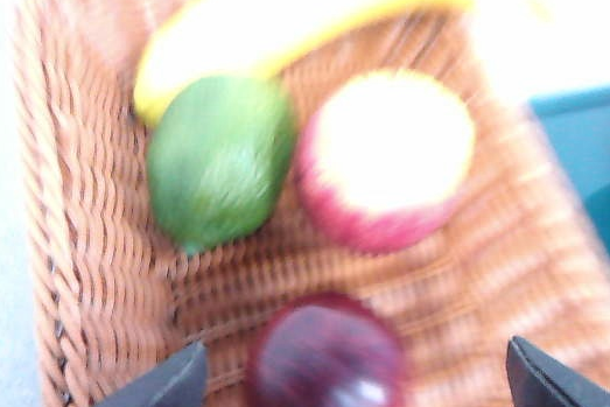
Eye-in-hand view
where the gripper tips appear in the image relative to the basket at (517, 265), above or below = below
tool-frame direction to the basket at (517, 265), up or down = down
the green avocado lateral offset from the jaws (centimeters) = left: 5.3
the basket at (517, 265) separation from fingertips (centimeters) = 12.2
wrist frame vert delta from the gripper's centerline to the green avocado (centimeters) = up: 3.2
